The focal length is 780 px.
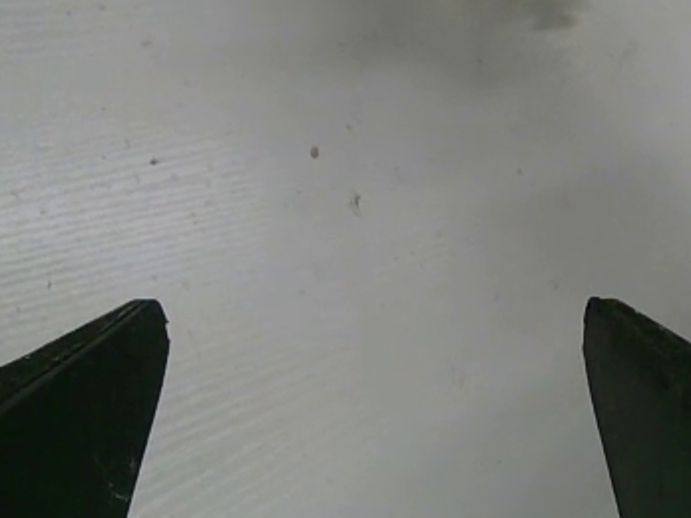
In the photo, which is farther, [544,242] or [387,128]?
[544,242]

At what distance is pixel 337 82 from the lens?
0.34m

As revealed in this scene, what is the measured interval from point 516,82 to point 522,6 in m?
0.06

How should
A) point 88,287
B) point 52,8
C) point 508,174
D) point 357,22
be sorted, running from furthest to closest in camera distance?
1. point 508,174
2. point 357,22
3. point 52,8
4. point 88,287

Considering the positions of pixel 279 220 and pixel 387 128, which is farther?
pixel 387 128

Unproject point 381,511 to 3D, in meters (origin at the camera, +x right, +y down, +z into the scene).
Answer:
(0.014, 0.094, 0.294)

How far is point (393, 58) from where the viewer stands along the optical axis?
370 millimetres

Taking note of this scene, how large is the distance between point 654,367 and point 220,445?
0.620 feet

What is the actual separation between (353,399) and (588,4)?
12.61 inches

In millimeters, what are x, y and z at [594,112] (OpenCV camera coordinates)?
(148, -87, 449)

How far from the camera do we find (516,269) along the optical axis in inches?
14.70

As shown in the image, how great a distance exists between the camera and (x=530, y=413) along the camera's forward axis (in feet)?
1.15

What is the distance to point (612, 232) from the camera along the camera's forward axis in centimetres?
42.5

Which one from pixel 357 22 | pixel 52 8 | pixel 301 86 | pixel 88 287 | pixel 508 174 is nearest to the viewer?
pixel 88 287

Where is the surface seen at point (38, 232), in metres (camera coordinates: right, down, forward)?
(-0.098, -0.009, 0.256)

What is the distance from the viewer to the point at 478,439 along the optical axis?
330 mm

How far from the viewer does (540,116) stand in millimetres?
420

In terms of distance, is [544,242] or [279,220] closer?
[279,220]

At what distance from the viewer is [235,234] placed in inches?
11.61

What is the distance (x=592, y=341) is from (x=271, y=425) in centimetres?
16.4

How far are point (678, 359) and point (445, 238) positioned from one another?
0.25 meters

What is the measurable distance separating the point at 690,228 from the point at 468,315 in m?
0.21

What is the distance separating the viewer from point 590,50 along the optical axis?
468 millimetres
